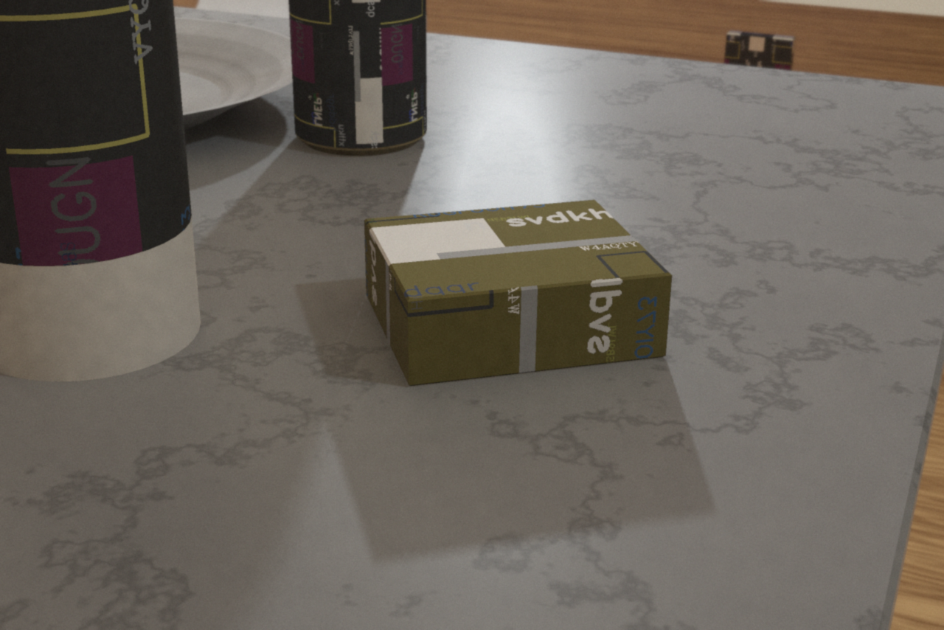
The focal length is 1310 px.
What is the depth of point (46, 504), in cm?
35.7
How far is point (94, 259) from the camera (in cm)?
40.7
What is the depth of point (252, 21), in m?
0.902
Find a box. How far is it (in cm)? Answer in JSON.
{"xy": [513, 291], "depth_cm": 41.5}
